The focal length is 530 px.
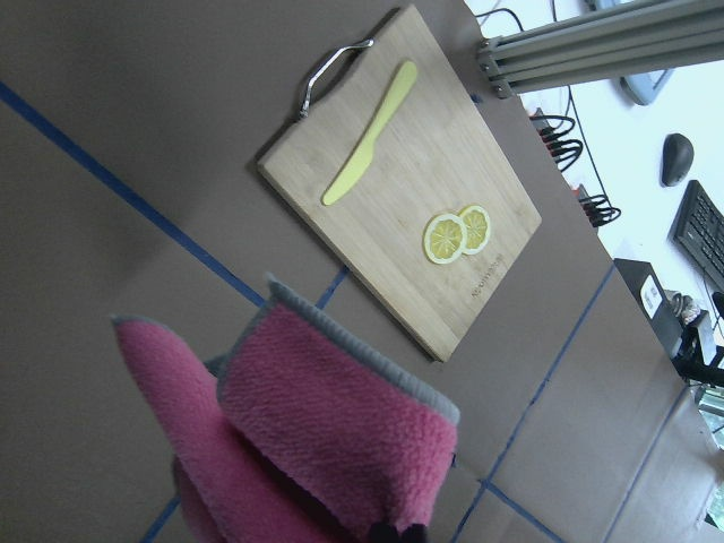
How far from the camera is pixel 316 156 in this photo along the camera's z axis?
19.68 inches

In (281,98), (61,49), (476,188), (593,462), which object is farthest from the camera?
(593,462)

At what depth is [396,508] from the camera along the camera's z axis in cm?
15.3

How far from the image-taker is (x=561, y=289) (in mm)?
776

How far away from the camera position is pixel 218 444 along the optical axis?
0.616 ft

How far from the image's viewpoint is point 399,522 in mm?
153

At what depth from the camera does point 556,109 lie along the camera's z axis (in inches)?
32.44

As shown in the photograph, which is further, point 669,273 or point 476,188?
point 669,273

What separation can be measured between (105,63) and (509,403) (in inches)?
24.88

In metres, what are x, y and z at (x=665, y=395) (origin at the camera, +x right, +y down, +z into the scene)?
(0.589, 0.235, 1.020)

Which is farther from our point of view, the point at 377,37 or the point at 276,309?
the point at 377,37

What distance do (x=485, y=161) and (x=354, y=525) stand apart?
53.6 centimetres

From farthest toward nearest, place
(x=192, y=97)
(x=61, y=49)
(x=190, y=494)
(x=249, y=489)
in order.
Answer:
(x=192, y=97), (x=61, y=49), (x=190, y=494), (x=249, y=489)

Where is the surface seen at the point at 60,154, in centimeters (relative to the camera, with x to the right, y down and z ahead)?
(-22.8, -9.1, 39.6)

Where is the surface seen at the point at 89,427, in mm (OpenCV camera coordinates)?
(-225, 126, 434)

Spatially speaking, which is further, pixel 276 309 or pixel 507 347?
pixel 507 347

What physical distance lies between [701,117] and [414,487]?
126.5 centimetres

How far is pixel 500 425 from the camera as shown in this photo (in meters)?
0.740

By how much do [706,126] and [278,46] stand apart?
3.485 ft

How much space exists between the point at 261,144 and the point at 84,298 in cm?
20.0

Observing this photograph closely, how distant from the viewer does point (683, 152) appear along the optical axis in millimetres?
1068

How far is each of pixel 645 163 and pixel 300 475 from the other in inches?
41.87

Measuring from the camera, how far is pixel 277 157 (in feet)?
1.568
